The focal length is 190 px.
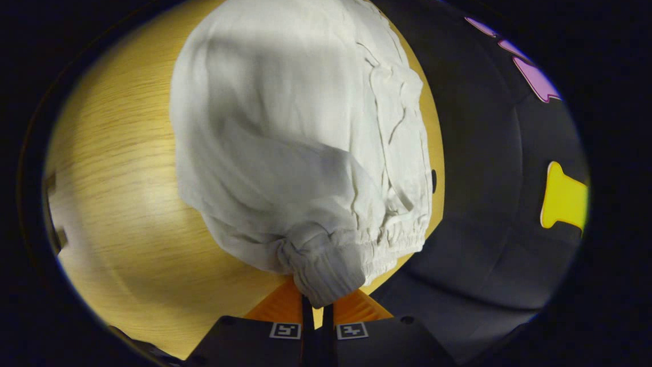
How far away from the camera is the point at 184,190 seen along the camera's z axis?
7.7 cm

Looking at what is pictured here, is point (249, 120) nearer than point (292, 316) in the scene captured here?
No

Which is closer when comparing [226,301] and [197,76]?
[197,76]

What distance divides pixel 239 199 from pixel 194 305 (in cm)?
10.5

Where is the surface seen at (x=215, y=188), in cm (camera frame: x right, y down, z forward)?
(-6.0, 0.2, 8.7)

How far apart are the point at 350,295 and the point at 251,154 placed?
112 mm

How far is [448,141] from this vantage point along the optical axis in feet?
1.411

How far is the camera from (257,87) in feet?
0.313

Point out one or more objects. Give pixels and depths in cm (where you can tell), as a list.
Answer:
- gathered elastic waistband (344, 258)
- trousers (299, 138): 11.9 cm
- black wall (493, 184)

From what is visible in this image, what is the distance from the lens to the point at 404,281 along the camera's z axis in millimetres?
524

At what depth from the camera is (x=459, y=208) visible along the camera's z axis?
43.5 cm

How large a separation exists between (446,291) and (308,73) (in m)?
0.714

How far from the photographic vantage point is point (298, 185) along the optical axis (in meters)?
0.112

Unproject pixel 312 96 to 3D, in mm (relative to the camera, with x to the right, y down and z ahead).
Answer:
(-9, -75, 123)

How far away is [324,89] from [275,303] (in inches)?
6.74

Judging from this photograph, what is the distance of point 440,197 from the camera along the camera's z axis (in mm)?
440

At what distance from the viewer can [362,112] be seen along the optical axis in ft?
0.547

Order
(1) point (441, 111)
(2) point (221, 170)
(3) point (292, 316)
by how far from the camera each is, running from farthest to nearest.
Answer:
1. (1) point (441, 111)
2. (2) point (221, 170)
3. (3) point (292, 316)
